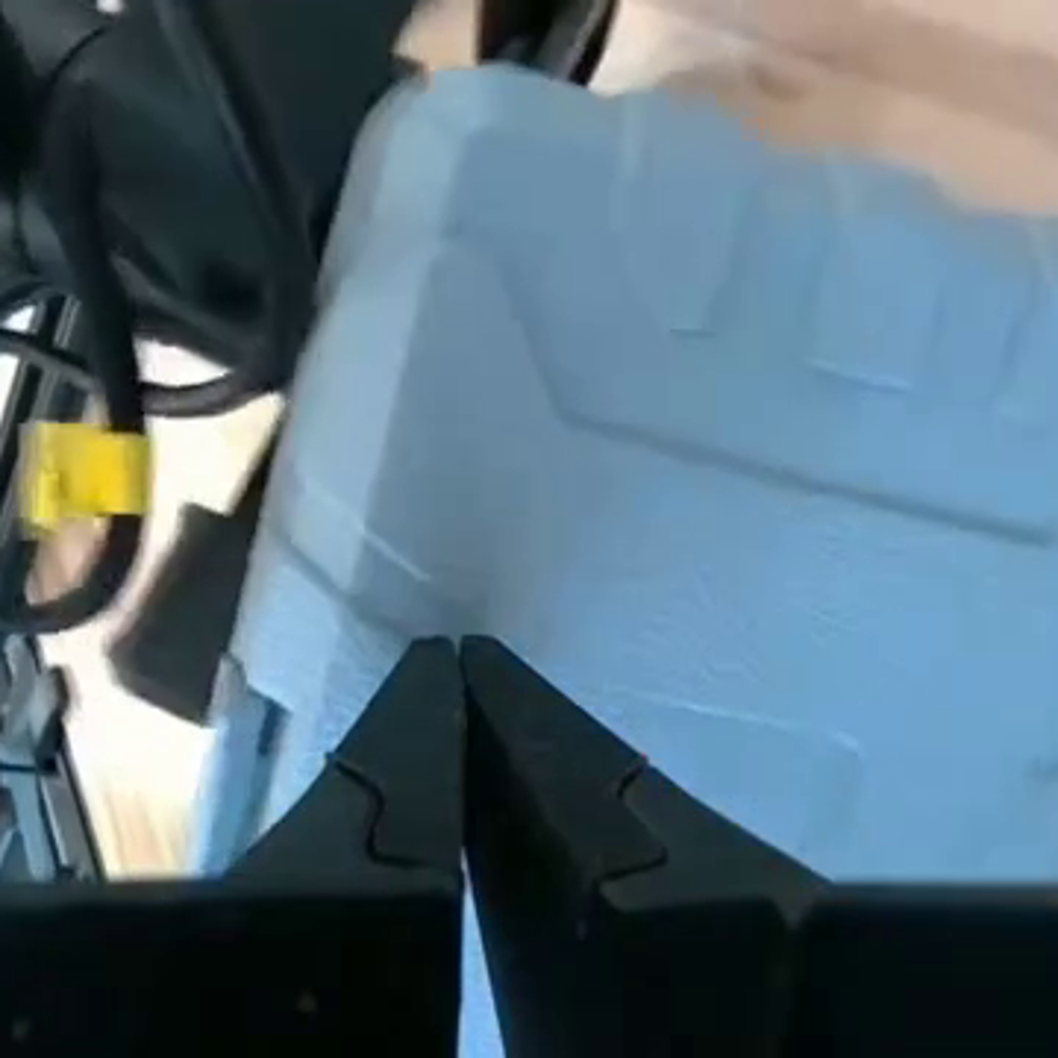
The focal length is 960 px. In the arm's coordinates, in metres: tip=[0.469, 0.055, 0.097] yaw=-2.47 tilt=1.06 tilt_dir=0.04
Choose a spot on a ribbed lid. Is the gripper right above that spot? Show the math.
Ribbed lid: pixel (774, 504)
Spot straight below the gripper: (615, 695)
Error right in the picture ≈ 0.016 m
Error up in the picture ≈ 0.023 m
Picture right, in the arm's axes = (cos(yaw), sin(yaw)) = (cos(-2.47), sin(-2.47)) = (-0.783, -0.622)
Picture up, in the arm's axes = (-sin(yaw), cos(yaw)) = (0.622, -0.783)
Move = error right × picture right + error up × picture up = 0.016 × (-0.783, -0.622) + 0.023 × (0.622, -0.783) = (0.002, -0.028) m
Target = tip + move = (0.469, 0.055) + (0.002, -0.028) = (0.471, 0.027) m
Length of the move = √(0.002² + (-0.028)²) = 0.028 m
Lined up (within 0.02 m)? 0.028 ≥ 0.02, so no
